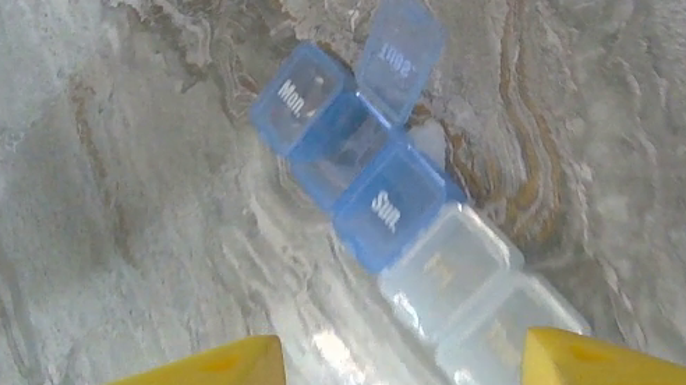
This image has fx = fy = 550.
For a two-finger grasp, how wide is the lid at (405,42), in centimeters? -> 3 cm or so.
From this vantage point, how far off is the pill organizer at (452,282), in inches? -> Estimated at 7 in.
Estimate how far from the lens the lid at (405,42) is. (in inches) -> I'd estimate 8 in.
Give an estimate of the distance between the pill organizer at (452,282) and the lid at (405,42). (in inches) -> About 3 in, straight-line.
